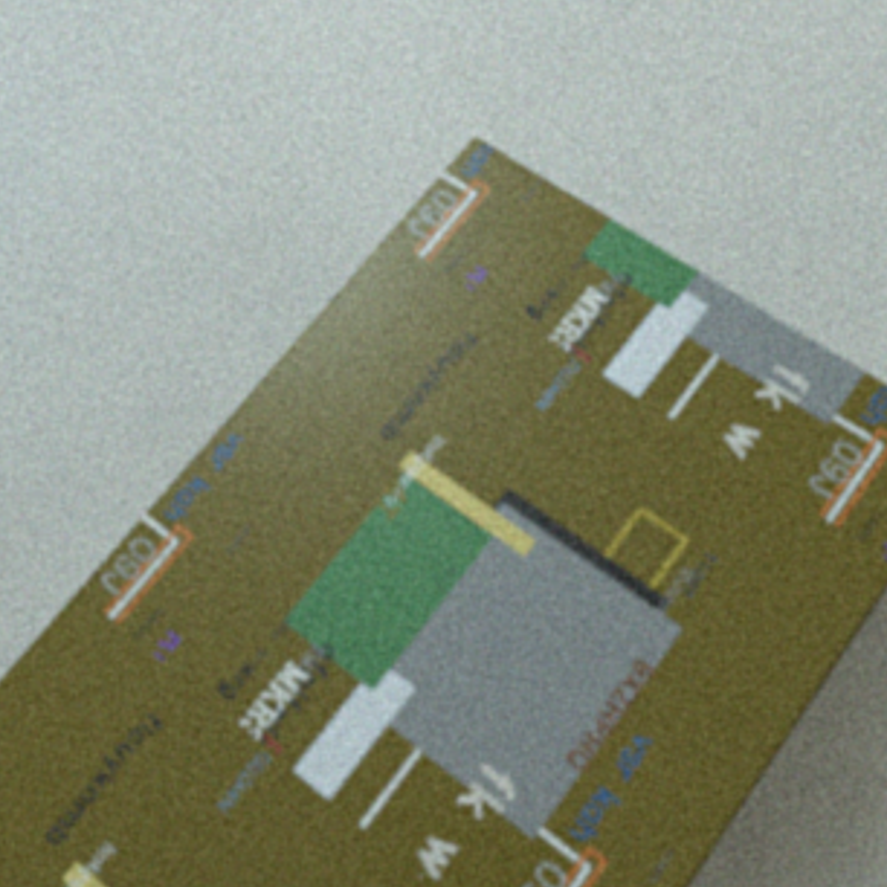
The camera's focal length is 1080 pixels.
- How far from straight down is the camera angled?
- 21°
